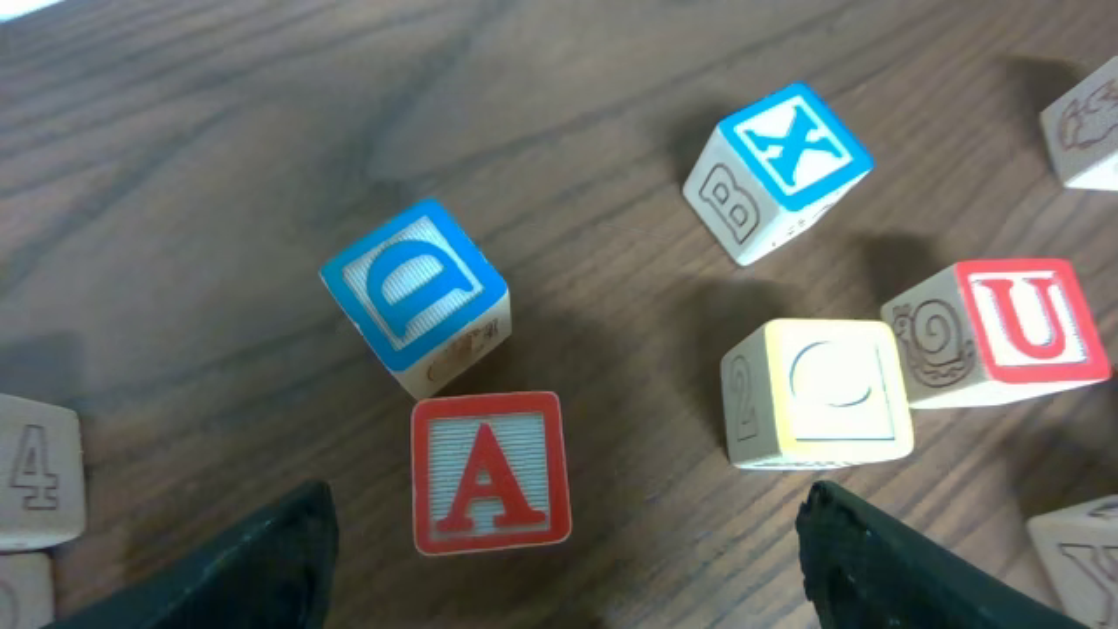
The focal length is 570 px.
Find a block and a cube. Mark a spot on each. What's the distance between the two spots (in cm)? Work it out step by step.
Block: at (416, 287), depth ≈ 11.8 cm
Cube: at (813, 383), depth ≈ 11.9 cm
Gap across the image ≈ 8.5 cm
Depth gap = 11.9 - 11.8 = 0.1 cm
Total distance = √(gap across the image² + depth gap²) = √(8.5² + 0.1²) = 8.5 cm
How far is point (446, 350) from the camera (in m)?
0.119
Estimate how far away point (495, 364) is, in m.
0.145
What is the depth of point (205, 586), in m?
0.062
